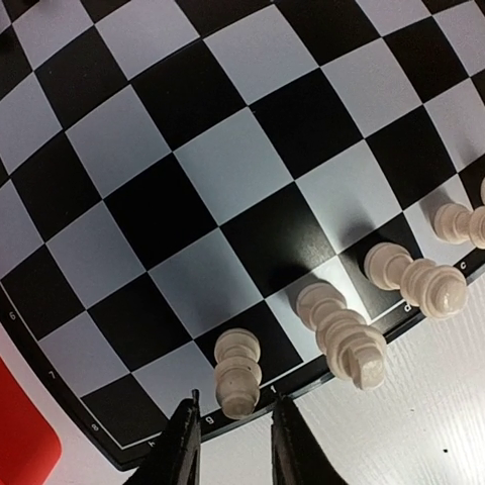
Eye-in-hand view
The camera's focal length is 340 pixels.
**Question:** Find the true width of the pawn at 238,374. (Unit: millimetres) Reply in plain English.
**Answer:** The pawn at 238,374 has a width of 15 millimeters.

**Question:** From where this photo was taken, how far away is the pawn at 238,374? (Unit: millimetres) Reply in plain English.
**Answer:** The camera is separated from the pawn at 238,374 by 96 millimeters.

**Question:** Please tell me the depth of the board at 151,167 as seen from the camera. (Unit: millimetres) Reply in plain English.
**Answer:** The camera is separated from the board at 151,167 by 120 millimeters.

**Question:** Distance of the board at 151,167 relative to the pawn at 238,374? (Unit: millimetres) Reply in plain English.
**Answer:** In the real scene, the pawn at 238,374 and the board at 151,167 are separated by 77 millimeters, point to point.

